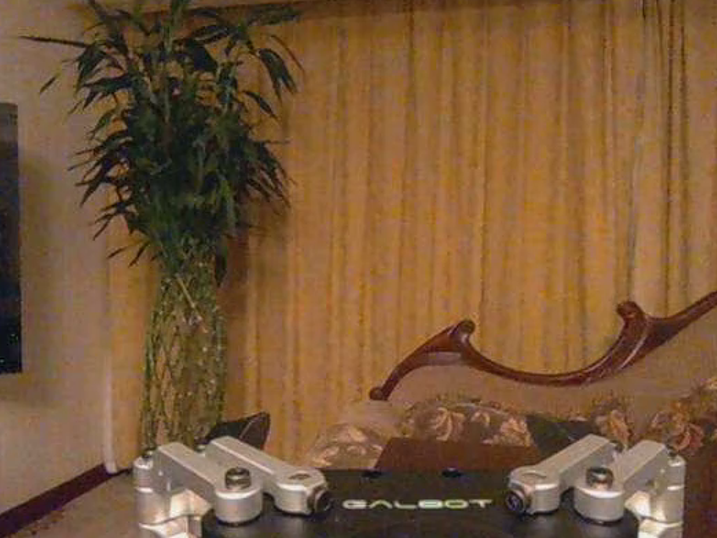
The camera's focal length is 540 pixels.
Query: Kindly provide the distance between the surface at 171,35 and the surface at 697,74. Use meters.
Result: 2.118 meters.
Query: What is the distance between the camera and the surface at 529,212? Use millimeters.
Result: 2406 millimeters.
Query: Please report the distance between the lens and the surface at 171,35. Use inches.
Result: 74.9 inches.
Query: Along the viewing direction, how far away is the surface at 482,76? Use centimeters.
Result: 245.9 centimeters.
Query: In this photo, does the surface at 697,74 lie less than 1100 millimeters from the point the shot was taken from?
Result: No.
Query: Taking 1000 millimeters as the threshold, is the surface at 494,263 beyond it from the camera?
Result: Yes.
